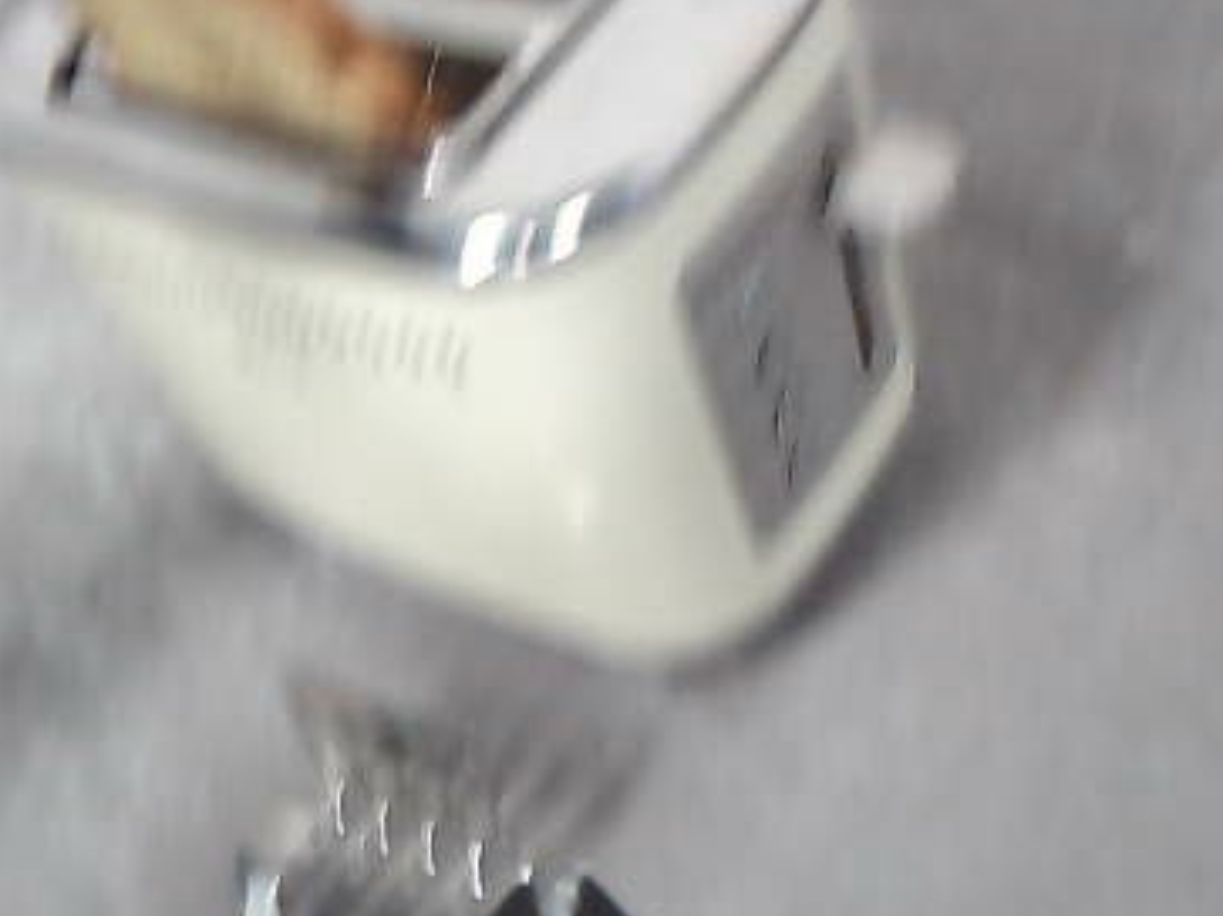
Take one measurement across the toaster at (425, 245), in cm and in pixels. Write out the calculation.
Real size ≈ 24.3 cm
Opposite edges: (69, 245), (897, 245)
Size in the image = 897 - 69 = 828 px
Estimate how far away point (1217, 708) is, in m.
0.415
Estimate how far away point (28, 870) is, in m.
0.514
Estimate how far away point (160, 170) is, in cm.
39.3
